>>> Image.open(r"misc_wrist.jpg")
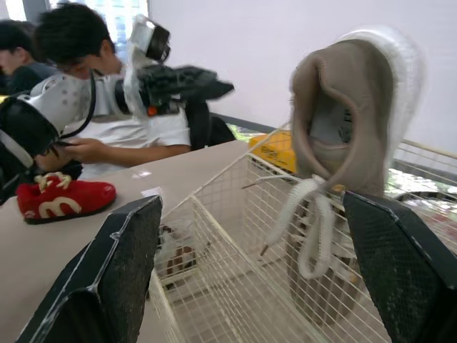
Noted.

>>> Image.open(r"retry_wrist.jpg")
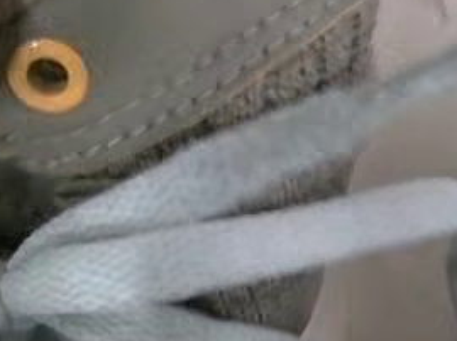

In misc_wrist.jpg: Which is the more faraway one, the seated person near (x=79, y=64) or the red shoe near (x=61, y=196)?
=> The seated person.
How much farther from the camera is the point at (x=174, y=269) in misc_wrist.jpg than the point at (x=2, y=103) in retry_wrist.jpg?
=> 0.292 m.
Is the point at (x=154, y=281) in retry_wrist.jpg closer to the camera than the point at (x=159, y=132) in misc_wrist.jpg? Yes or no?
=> Yes.
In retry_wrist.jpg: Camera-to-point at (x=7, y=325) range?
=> 0.075 m.
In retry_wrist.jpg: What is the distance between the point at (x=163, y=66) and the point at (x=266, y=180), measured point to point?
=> 0.016 m.
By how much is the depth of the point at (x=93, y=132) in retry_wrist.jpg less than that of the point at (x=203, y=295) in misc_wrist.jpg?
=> 0.284 m.
